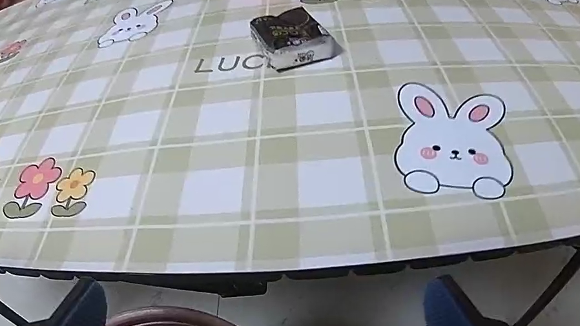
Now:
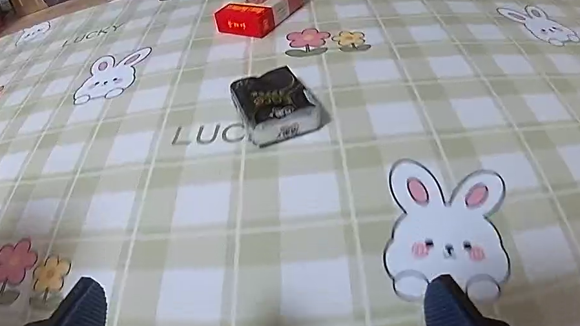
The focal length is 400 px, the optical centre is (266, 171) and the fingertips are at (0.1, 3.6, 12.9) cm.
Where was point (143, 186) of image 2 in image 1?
[167, 107]
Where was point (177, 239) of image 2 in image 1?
[200, 146]
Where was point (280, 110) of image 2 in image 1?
[297, 40]
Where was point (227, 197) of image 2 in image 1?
[247, 111]
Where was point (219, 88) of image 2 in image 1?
[239, 27]
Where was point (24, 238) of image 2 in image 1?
[49, 158]
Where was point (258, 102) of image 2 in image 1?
[276, 34]
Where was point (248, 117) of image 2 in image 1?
[267, 44]
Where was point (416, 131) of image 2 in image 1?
[422, 61]
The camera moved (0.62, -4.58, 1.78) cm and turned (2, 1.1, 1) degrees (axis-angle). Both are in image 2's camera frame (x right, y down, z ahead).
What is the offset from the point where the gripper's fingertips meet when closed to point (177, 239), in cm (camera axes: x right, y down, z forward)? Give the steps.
In image 1: (200, 146)
Lens distortion: small
With the camera's turn undone = (200, 146) rotated by (-2, -1.1, -1) degrees = (192, 161)
Parallax in y = 161 - 239 = -78 px
Pixels from centre = 161 - 171 = -10 px
Depth = (focal length * move down - pixels from centre * move ahead) / parallax = (400 * (-4.58) - (-10) * 1.78) / (-78) = (-1832 - (-17.8)) / (-78) = -1814.2 / (-78) = 23.3 cm
Right of the camera = (x - centre x) * depth / focal length = (177 - 266) * 23.3 / 400 = -5.2 cm
Down from the camera = (y - centre y) * depth / focal length = (239 - 171) * 23.3 / 400 = 4.0 cm
Offset = (right, down, depth) - fingertips = (-5.2, 4.0, 23.3) - (0.1, 3.6, 12.9) = (-5.3, 0.4, 10.4) cm
Between the fingers? no
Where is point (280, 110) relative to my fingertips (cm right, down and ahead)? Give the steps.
In image 1: (297, 40)
Lens distortion: too large to triangulate
Estimated depth: about 26.6 cm
Right of the camera = (x - centre x) * depth / focal length = (280 - 266) * 26.6 / 400 = 0.9 cm
Down from the camera = (y - centre y) * depth / focal length = (110 - 171) * 26.6 / 400 = -4.1 cm
Offset = (right, down, depth) - fingertips = (0.9, -4.1, 26.6) - (0.1, 3.6, 12.9) = (0.8, -7.7, 13.7) cm
Between the fingers? no
